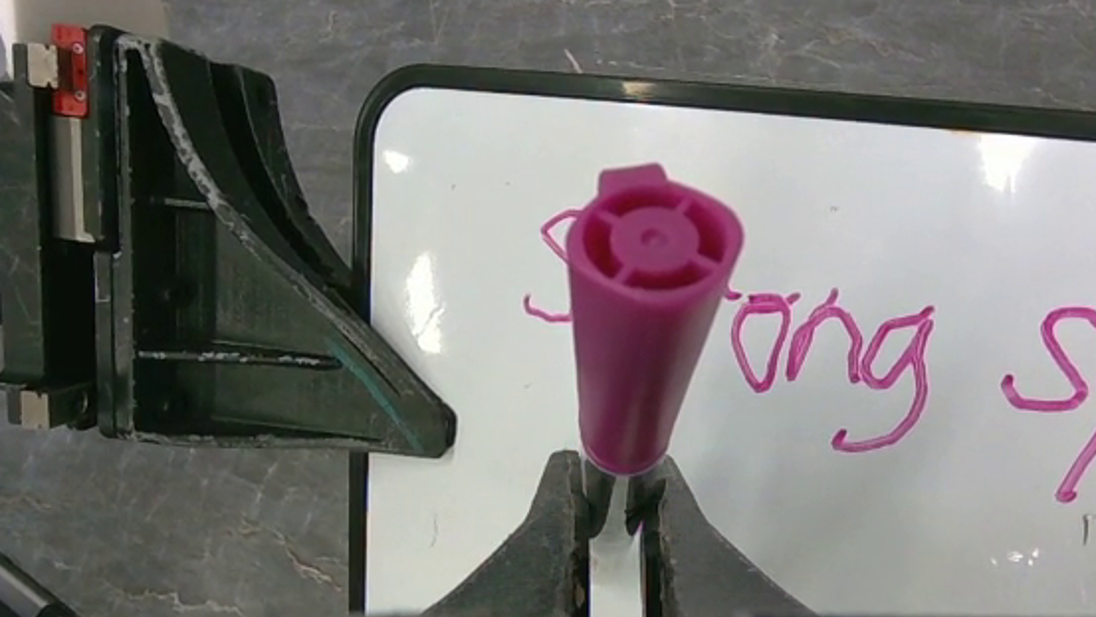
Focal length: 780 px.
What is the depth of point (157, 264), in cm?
19.5
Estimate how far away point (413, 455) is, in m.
0.21
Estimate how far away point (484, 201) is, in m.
0.20
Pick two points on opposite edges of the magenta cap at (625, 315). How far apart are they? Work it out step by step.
Actual size ~ 1.2 cm
Opposite edges: (571, 296), (703, 344)
Size in pixels = sqrt((703 - 571)**2 + (344 - 296)**2) = 140 px
